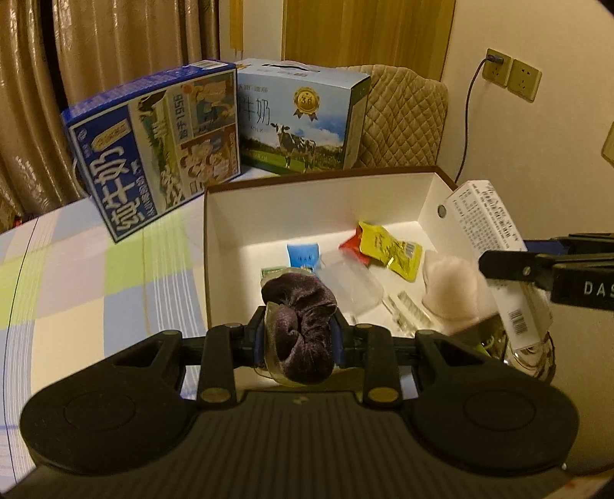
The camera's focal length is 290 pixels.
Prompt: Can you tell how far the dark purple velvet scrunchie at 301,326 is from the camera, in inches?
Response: 5.2 inches

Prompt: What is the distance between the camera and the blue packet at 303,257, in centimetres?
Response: 41.0 centimetres

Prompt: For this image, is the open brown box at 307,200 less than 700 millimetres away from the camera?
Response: Yes

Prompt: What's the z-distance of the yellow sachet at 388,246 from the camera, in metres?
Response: 0.408 metres

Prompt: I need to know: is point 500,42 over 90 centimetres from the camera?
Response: No

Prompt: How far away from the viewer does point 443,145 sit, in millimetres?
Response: 790 millimetres

